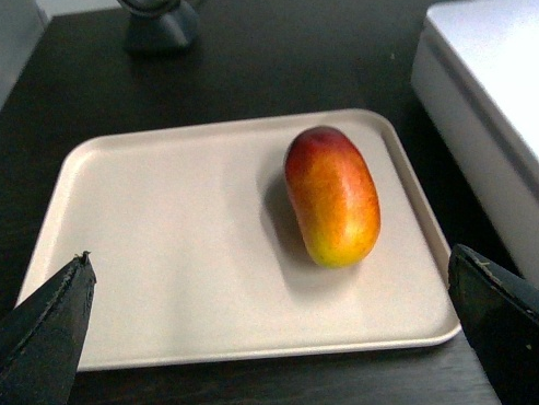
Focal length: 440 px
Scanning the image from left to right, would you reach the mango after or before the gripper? After.
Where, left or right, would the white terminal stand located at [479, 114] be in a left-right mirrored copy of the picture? Left.
